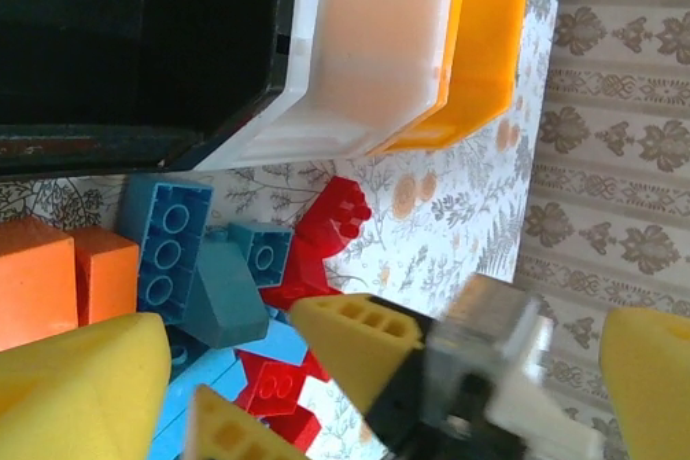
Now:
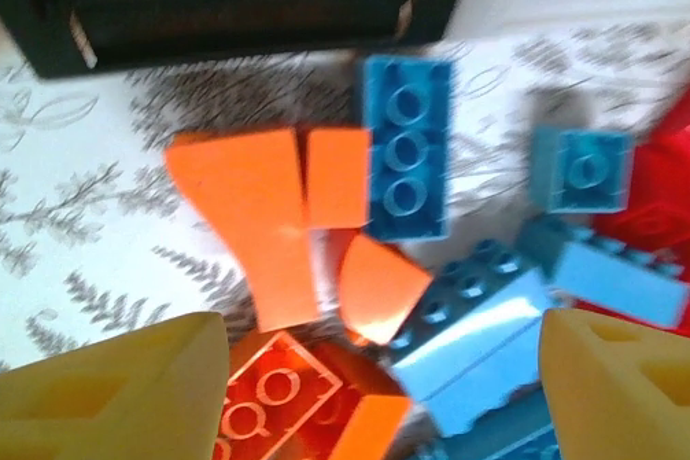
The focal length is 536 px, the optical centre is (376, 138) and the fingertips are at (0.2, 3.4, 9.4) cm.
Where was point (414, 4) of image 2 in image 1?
[186, 149]
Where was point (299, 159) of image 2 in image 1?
[76, 266]
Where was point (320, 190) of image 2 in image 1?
[99, 294]
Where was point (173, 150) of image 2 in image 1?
out of view
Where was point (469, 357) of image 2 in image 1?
[177, 410]
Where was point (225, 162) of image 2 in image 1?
[7, 276]
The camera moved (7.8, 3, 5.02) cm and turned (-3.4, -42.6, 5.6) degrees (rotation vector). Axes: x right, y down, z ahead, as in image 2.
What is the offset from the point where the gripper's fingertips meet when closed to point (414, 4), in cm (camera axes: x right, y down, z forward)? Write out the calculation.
In image 1: (186, 149)
Lens distortion: small
Without the rotation = (186, 149) rotated by (3.4, 42.6, -5.6) degrees = (604, 114)
Shift in x = 604 − 414 = 190 px
Pixels from centre = 604 − 376 = 228 px
Depth = (focal length × move right − pixels from centre × move ahead) / shift = (536 × 7.8 − 228 × 5.02) / 190 = (4180.8 − 1144.56) / 190 = 3036.24 / 190 = 16.0 cm
Right of the camera = (x − centre x) × depth / focal length = (414 − 376) × 16.0 / 536 = 1.1 cm
Down from the camera = (y − centre y) × depth / focal length = (4 − 138) × 16.0 / 536 = -4.0 cm
Offset = (right, down, depth) − fingertips = (1.1, -4.0, 16.0) − (0.2, 3.4, 9.4) = (0.9, -7.4, 6.6) cm
Between the fingers? no
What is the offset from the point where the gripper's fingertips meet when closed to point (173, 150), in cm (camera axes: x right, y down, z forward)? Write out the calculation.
In image 1: out of view, so can't triangulate
Estimated depth ≈ 15.6 cm
Right of the camera = (x − centre x) × depth / focal length = (173 − 376) × 15.6 / 536 = -5.9 cm
Down from the camera = (y − centre y) × depth / focal length = (150 − 138) × 15.6 / 536 = 0.3 cm
Offset = (right, down, depth) − fingertips = (-5.9, 0.3, 15.6) − (0.2, 3.4, 9.4) = (-6.1, -3.1, 6.2) cm
Between the fingers? no
